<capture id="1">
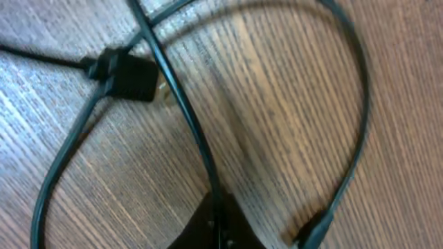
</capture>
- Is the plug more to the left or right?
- right
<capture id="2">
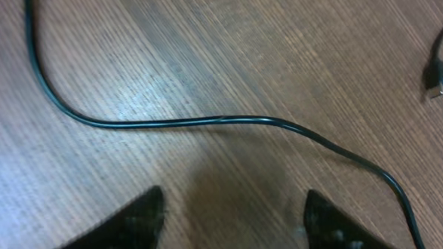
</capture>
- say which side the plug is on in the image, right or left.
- right
